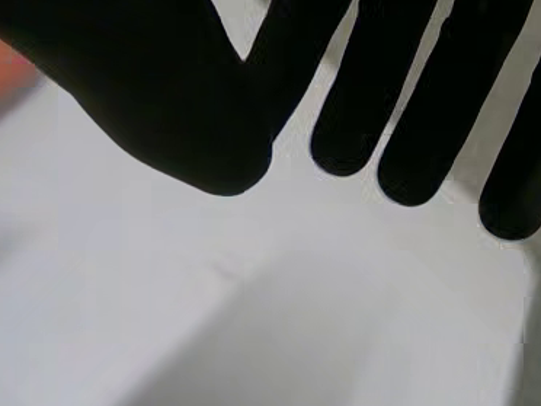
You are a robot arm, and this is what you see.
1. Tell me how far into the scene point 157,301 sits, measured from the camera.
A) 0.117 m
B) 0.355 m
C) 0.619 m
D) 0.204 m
B
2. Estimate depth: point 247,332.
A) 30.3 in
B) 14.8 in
B
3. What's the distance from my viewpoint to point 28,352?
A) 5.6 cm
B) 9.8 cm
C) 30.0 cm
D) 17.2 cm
C
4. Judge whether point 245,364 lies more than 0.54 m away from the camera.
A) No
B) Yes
A
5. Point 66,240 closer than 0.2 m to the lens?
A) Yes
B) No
B
